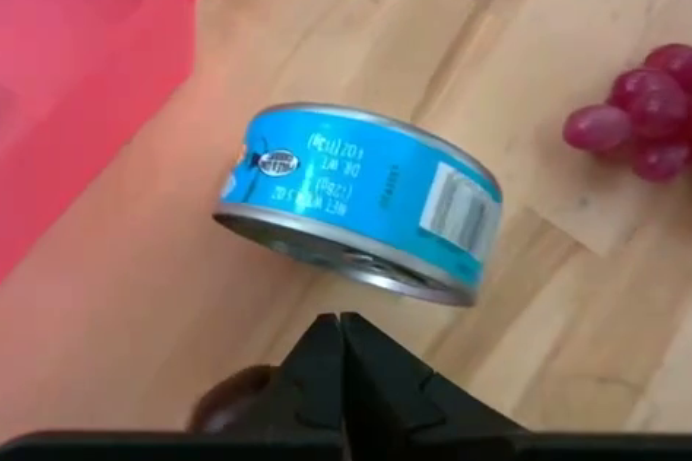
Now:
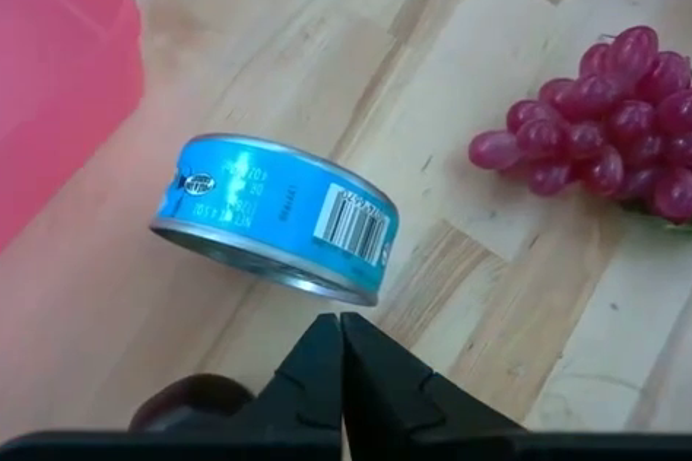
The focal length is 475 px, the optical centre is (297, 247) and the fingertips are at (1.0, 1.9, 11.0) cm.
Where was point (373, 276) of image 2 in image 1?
[475, 272]
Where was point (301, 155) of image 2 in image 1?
[403, 128]
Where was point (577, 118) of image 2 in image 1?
out of view
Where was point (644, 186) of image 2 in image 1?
out of view
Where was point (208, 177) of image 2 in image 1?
[289, 154]
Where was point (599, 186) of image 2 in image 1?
out of view
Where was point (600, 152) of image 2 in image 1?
out of view
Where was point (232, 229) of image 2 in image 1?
[321, 217]
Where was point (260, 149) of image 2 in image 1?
[354, 121]
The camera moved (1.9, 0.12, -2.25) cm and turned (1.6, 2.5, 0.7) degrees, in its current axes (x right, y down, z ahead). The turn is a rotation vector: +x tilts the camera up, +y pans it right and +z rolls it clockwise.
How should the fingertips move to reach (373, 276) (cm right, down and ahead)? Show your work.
Match in image 1: (475, 272)
Lens distortion: small
Corrected for the turn = (475, 272) rotated by (-1.6, -2.5, -0.7) degrees = (452, 283)
Parallax in x = 452 - 373 = 79 px
Pixels from centre = 452 - 297 = 155 px
Depth = (focal length * move right - pixels from centre * move ahead) / parallax = (475 * 1.9 - 155 * (-2.25)) / 79 = (902.5 - (-348.75)) / 79 = 1251.25 / 79 = 15.8 cm
Right of the camera = (x - centre x) * depth / focal length = (373 - 297) * 15.8 / 475 = 2.5 cm
Down from the camera = (y - centre y) * depth / focal length = (276 - 247) * 15.8 / 475 = 1.0 cm
From the fingertips = (right, down, depth) - fingertips = (2.5, 1.0, 15.8) - (1.0, 1.9, 11.0) = (1.5, -0.9, 4.8) cm
If I closed now, would that point be between the fingertips? no
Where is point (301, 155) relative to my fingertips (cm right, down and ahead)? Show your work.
Match in image 1: (403, 128)
Lens distortion: small
Corrected for the turn = (403, 128) rotated by (-1.6, -2.5, -0.7) degrees = (379, 142)
Parallax in x = 379 - 301 = 78 px
Pixels from centre = 379 - 297 = 82 px
Depth = (focal length * move right - pixels from centre * move ahead) / parallax = (475 * 1.9 - 82 * (-2.25)) / 78 = (902.5 - (-184.5)) / 78 = 1087 / 78 = 13.9 cm
Right of the camera = (x - centre x) * depth / focal length = (301 - 297) * 13.9 / 475 = 0.1 cm
Down from the camera = (y - centre y) * depth / focal length = (155 - 247) * 13.9 / 475 = -2.7 cm
From the fingertips = (right, down, depth) - fingertips = (0.1, -2.7, 13.9) - (1.0, 1.9, 11.0) = (-0.9, -4.6, 2.9) cm
If I closed now, would that point be between the fingertips? no
